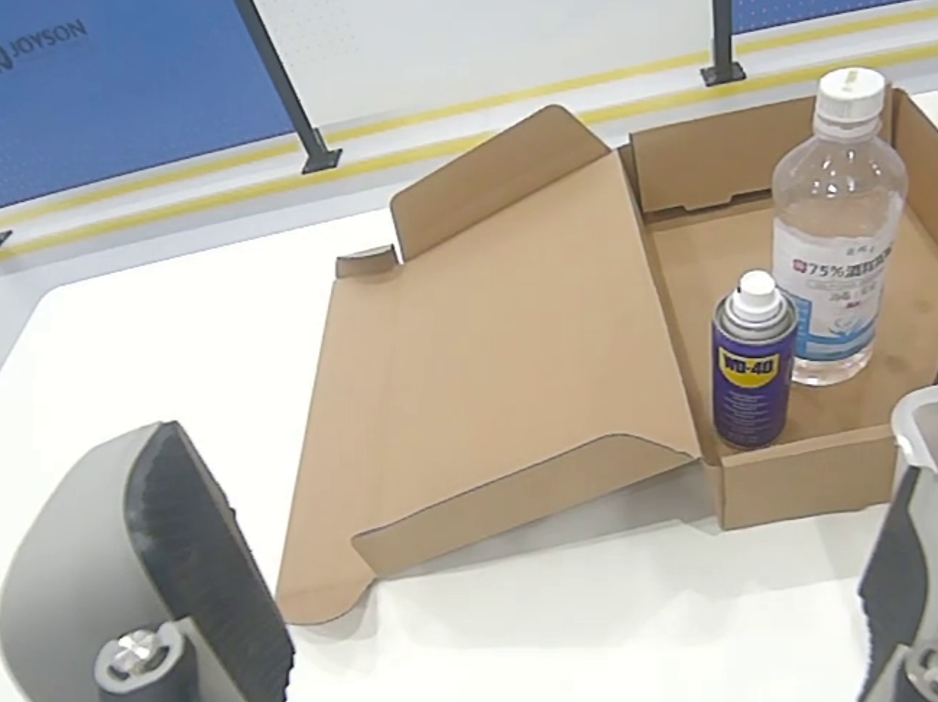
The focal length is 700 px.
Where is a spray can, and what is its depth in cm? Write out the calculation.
Pixel: (752, 337)
Endpoints: (713, 358), (792, 358)
Apparent span = 792 − 713 = 79 px
Actual span ≈ 4.1 cm
Distance from the camera = focal length × actual span / apparent span = 700 × 4.1 / 79 = 36.3 cm
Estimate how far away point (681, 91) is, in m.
2.30
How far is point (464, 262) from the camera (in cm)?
55.6
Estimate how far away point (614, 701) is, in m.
0.35
